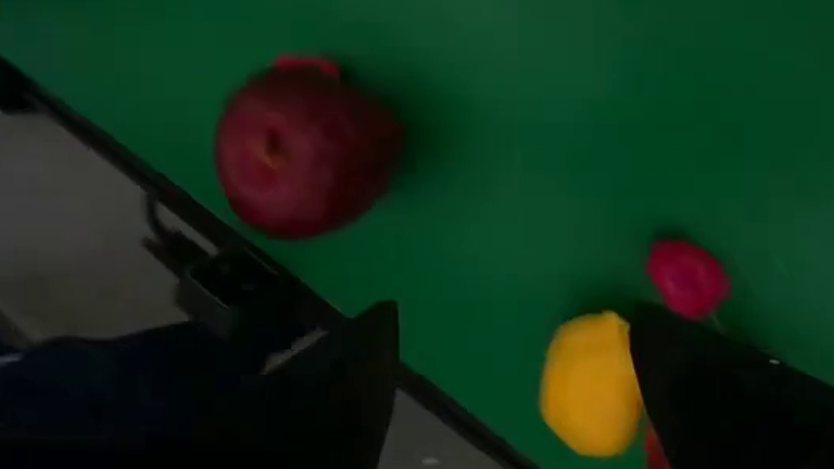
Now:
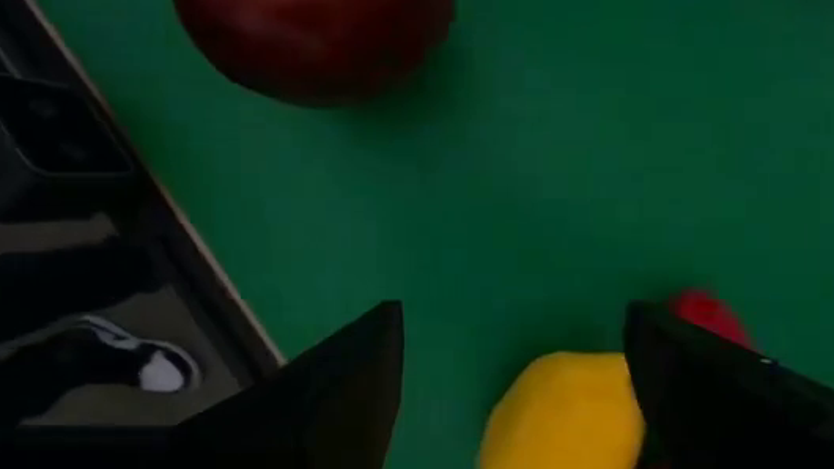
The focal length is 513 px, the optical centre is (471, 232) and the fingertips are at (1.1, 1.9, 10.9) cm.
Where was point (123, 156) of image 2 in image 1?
[277, 275]
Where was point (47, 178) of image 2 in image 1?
[240, 313]
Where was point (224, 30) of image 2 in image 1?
[262, 224]
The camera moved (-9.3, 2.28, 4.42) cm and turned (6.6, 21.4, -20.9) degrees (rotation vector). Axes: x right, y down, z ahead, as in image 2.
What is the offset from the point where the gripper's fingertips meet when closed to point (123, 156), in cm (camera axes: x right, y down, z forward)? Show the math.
Match in image 1: (277, 275)
Lens distortion: small
With the camera's turn undone = (277, 275) rotated by (-6.6, -21.4, 20.9) degrees = (-8, 220)
Shift in x = -8 - 123 = -131 px
Pixels from centre = -8 - 471 = -479 px
Depth = (focal length · move right - pixels from centre · move ahead) / shift = (513 · (-9.3) - (-479) · 4.42) / (-131) = (-4770.9 - (-2117.18)) / (-131) = -2653.72 / (-131) = 20.3 cm
Right of the camera ≈ -14.0 cm
Down from the camera ≈ -3.0 cm
Offset = (right, down, depth) - fingertips = (-14.0, -3.0, 20.3) - (1.1, 1.9, 10.9) = (-15.1, -4.9, 9.4) cm
Would the fingertips close on that exact spot? no
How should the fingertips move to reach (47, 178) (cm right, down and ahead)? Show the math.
Match in image 1: (240, 313)
Lens distortion: small
With the camera's turn undone = (240, 313) rotated by (-6.6, -21.4, 20.9) degrees = (-91, 248)
Shift in x = -91 - 47 = -138 px
Pixels from centre = -91 - 471 = -562 px
Depth = (focal length · move right - pixels from centre · move ahead) / shift = (513 · (-9.3) - (-562) · 4.42) / (-138) = (-4770.9 - (-2484.04)) / (-138) = -2286.86 / (-138) = 16.6 cm
Right of the camera ≈ -13.9 cm
Down from the camera ≈ -1.8 cm
Offset = (right, down, depth) - fingertips = (-13.9, -1.8, 16.6) - (1.1, 1.9, 10.9) = (-15.0, -3.7, 5.7) cm
Would the fingertips close on that exact spot? no
